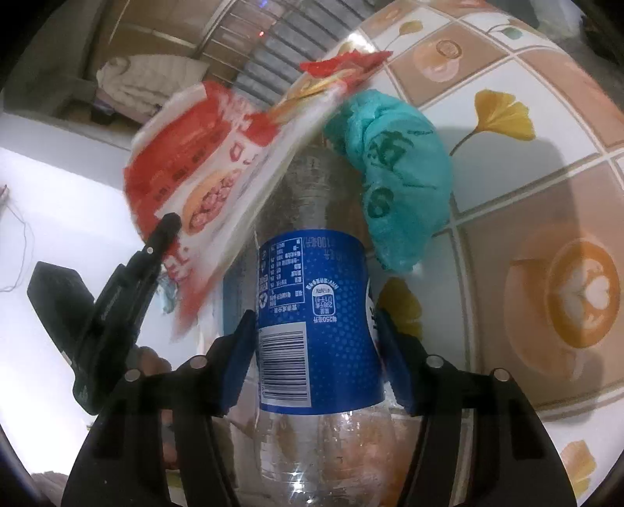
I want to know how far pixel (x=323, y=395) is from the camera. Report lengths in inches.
3.3 inches.
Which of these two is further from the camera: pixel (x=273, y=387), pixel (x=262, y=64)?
Pixel (x=262, y=64).
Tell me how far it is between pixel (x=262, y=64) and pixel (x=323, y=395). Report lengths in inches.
95.4 inches.
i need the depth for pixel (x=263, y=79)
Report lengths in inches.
69.8 inches.
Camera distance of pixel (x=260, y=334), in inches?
4.1 inches.
